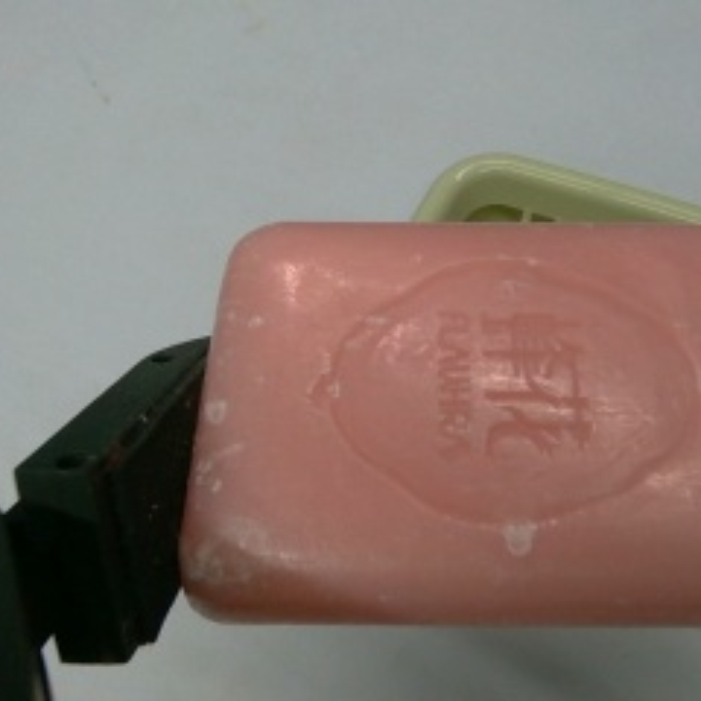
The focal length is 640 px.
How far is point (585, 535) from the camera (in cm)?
6.6
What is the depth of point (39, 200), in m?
0.24
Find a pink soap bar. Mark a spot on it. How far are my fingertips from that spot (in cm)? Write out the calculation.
Where the fingertips would meet: at (484, 387), depth ~ 11.2 cm
Pink soap bar: at (506, 445), depth ~ 7.0 cm
Ahead = object depth - fingertip depth = 7.0 - 11.2 = -4.2 cm
Right of the fingertips ~ -0.1 cm
Down from the fingertips ~ 0.4 cm
Straight-line distance = sqrt(ahead**2 + right**2 + down**2) = sqrt((-4.2)**2 + (-0.1)**2 + 0.4**2) = 4.2 cm
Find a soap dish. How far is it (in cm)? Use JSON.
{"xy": [498, 188], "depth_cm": 18.9}
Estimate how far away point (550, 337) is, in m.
0.07
